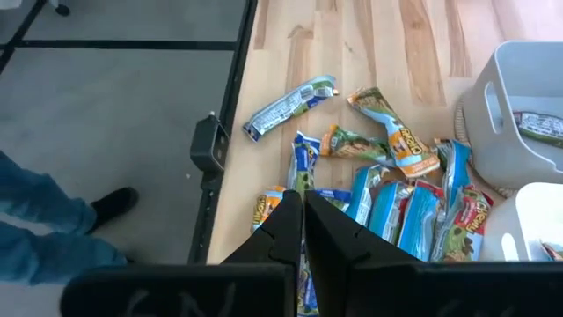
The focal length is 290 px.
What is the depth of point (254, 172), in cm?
34.1
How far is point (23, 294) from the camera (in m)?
1.088
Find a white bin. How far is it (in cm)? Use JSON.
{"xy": [519, 84], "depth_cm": 33.4}
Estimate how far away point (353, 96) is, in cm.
37.1
